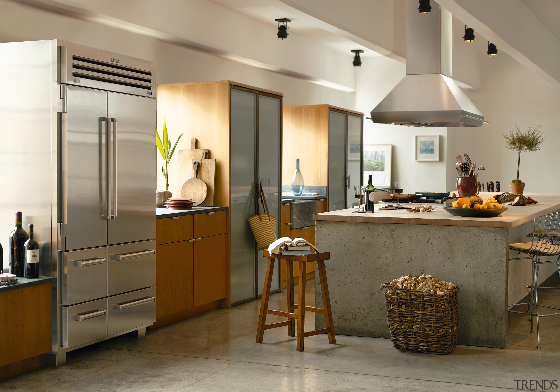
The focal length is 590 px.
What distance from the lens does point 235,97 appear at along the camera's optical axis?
5.44m

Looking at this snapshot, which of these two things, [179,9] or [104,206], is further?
[179,9]

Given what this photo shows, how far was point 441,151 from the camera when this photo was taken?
1023 cm

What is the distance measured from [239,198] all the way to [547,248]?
2667 millimetres

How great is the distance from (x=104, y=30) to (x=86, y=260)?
2204mm

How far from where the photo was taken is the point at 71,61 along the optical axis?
3.65m

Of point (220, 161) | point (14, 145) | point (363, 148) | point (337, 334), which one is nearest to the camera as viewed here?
point (14, 145)

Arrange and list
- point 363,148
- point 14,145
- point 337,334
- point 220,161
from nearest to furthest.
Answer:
1. point 14,145
2. point 337,334
3. point 220,161
4. point 363,148

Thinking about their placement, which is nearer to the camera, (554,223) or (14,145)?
(14,145)

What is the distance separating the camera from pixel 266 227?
5.79 m

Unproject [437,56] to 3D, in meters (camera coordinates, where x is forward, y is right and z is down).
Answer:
(5.68, 1.51, -1.33)

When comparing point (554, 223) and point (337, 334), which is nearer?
point (337, 334)

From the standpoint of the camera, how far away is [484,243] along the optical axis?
4105mm

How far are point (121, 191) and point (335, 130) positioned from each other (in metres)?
4.21

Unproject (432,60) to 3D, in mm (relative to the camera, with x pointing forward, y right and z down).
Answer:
(5699, 1466, -1300)

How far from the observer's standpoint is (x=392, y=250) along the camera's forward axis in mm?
4355

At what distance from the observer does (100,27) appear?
499cm

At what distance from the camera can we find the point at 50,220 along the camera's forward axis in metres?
3.68

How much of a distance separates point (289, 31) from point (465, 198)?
4202mm

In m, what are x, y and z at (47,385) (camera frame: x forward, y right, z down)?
(3.40, -1.33, 1.09)

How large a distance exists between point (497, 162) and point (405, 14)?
4296 millimetres

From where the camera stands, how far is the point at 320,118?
297 inches

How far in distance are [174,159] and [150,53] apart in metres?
1.03
